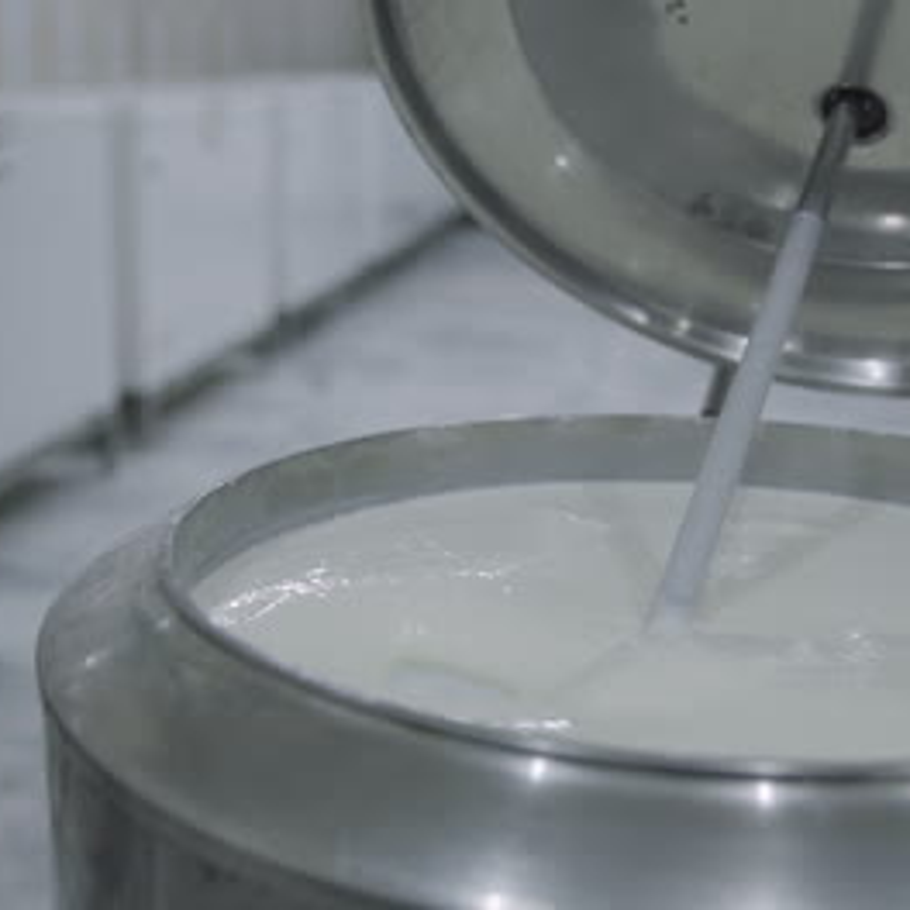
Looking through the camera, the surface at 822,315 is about 158 cm away.
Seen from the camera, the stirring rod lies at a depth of 141 cm.
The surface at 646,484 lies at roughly 163 cm from the camera.
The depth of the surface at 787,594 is 151 cm.
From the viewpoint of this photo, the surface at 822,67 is 153 cm away.
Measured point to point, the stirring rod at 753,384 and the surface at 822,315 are 18 cm apart.
